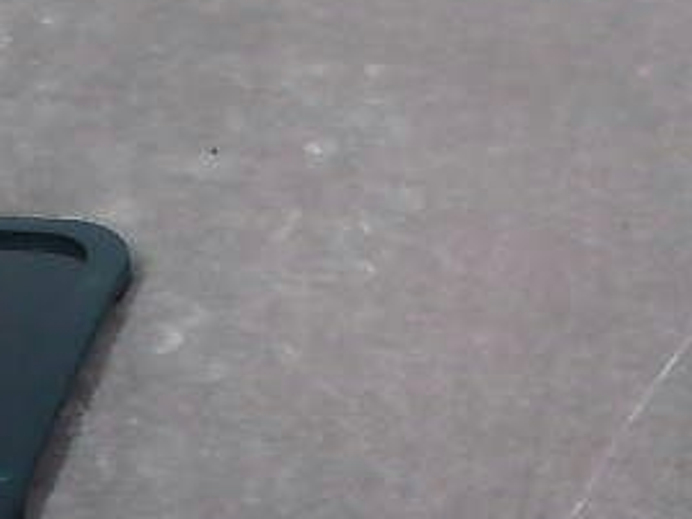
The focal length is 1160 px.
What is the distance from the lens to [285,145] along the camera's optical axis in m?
0.470

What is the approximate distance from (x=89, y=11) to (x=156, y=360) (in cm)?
28.8

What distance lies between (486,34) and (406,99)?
96 millimetres

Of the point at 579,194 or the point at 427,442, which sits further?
the point at 579,194

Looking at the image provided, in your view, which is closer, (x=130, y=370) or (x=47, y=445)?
(x=47, y=445)

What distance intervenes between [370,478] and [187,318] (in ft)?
0.297

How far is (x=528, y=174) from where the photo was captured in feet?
1.500

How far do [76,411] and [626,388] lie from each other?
0.515 ft

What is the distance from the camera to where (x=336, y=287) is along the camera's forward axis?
38.2 cm

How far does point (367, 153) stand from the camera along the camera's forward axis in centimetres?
46.7

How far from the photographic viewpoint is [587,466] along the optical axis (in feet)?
1.016

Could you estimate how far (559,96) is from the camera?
20.65 inches

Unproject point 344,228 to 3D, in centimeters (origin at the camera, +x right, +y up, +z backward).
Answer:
(0.0, 1.1, -41.5)

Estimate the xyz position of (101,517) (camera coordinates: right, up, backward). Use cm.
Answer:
(-5.9, -6.3, -29.0)

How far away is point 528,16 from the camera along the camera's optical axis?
2.013ft

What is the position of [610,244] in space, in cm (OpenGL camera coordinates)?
(9.5, 0.6, -41.3)

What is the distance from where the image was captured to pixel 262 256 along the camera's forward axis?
39.8 cm

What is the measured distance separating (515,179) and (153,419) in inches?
7.58

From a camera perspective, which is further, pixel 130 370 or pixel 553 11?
pixel 553 11

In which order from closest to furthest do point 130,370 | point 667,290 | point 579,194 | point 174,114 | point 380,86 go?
point 130,370, point 667,290, point 579,194, point 174,114, point 380,86

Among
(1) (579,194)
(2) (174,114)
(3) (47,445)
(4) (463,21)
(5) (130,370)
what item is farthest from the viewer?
(4) (463,21)

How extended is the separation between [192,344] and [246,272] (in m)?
0.044

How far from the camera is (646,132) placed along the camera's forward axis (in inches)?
19.52
